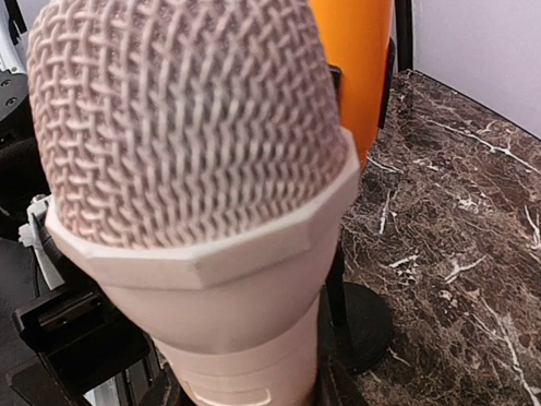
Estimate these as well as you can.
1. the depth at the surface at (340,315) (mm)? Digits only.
365
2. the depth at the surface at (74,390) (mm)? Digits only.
150
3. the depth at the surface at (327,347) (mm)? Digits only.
364
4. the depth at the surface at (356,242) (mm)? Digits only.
480
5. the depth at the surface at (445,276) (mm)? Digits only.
414
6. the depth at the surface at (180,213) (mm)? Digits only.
43
